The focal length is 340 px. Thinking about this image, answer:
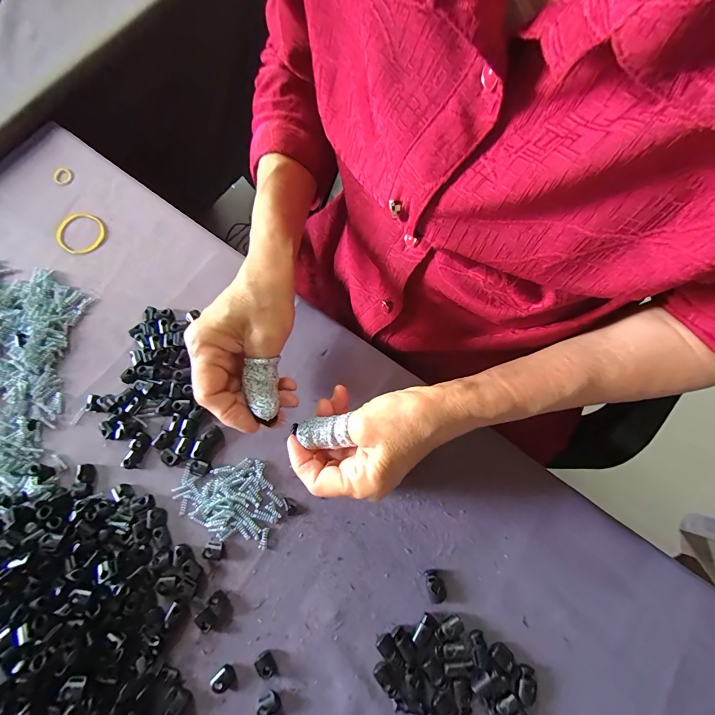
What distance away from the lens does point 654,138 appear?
124mm

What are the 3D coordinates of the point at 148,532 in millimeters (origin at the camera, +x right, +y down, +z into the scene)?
(-164, 137, 269)

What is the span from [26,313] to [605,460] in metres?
0.56

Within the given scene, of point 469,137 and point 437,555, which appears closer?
point 469,137

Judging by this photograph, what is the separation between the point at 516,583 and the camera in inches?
10.01

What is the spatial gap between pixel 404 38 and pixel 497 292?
0.15 meters

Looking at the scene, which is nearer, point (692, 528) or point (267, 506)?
point (267, 506)

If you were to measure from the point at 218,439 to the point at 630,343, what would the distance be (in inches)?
12.52

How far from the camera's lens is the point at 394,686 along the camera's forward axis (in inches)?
9.29

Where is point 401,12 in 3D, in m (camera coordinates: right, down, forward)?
(0.021, -0.163, 0.162)

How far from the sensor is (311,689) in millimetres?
242

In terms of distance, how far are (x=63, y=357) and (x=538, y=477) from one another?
1.399 feet

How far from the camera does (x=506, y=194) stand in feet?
0.54

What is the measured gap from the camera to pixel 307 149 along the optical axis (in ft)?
0.95

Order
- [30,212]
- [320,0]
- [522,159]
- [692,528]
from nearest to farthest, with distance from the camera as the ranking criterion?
[522,159] → [320,0] → [30,212] → [692,528]

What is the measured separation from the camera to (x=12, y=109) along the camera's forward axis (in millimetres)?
385

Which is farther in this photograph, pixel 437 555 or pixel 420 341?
pixel 420 341

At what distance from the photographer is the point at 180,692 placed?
24.3cm

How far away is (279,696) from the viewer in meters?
0.24

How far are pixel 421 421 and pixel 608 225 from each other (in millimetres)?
139

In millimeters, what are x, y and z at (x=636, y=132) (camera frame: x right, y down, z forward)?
(104, -84, 127)

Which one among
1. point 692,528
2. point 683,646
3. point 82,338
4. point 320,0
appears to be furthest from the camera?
point 692,528

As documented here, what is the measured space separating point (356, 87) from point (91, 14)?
0.51 metres
